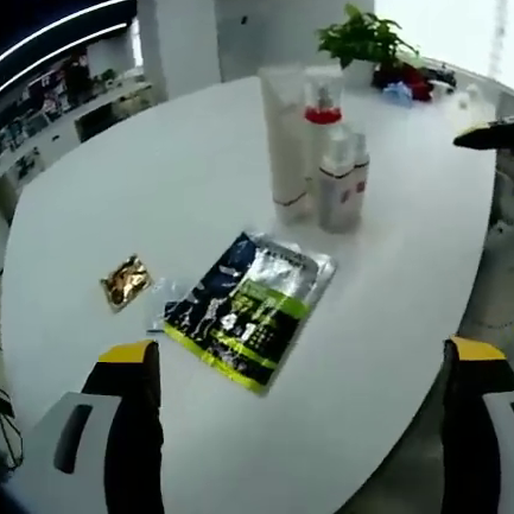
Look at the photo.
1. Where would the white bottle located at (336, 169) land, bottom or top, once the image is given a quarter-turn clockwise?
bottom
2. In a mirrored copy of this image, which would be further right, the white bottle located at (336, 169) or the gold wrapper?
the gold wrapper
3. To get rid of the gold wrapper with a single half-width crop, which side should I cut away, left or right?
left
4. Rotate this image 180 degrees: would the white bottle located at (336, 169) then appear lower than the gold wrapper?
yes
